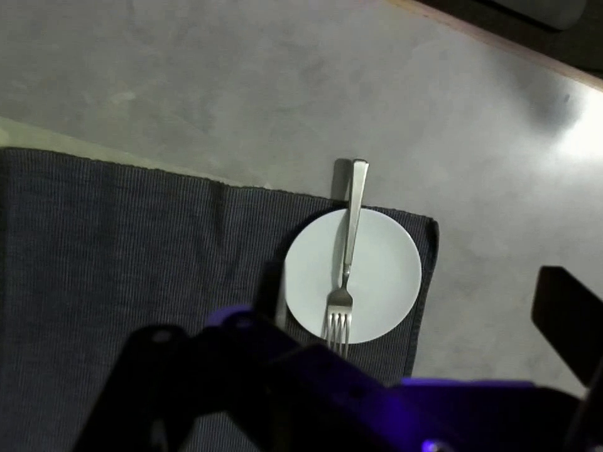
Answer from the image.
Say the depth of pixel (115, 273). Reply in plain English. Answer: It's 18.0 in away.
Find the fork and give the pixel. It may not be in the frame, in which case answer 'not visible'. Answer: (351, 241)
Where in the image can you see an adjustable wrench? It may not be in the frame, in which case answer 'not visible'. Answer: not visible
